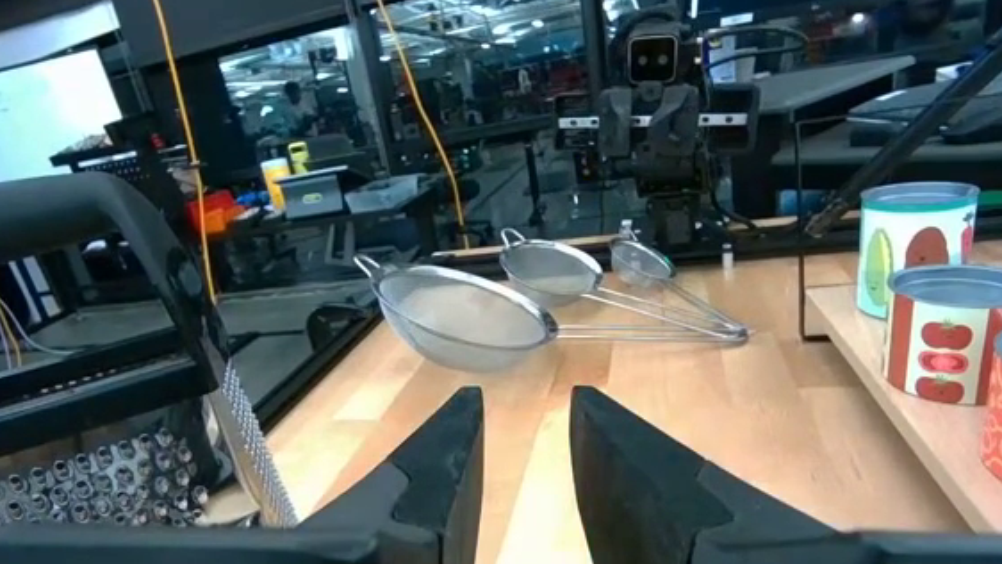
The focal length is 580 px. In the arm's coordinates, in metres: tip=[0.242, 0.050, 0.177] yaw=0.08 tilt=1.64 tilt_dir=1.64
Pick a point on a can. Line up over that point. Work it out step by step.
Can: at (919, 215)
Spot straight below the gripper: below the picture
Error right in the picture ≈ 0.278 m
Error up in the picture ≈ 0.273 m
Picture right, in the arm's axes = (cos(yaw), sin(yaw)) = (cos(0.08), sin(0.08)) = (0.997, 0.080)
Picture up, in the arm's axes = (-sin(yaw), cos(yaw)) = (-0.080, 0.997)
Move = error right × picture right + error up × picture up = 0.278 × (0.997, 0.080) + 0.273 × (-0.080, 0.997) = (0.255, 0.294) m
New position = tip + move = (0.242, 0.050) + (0.255, 0.294) = (0.497, 0.344) m
Length of the move = √(0.255² + 0.294²) = 0.389 m
Lined up already (within 0.02 m)? 0.389 ≥ 0.02, so no
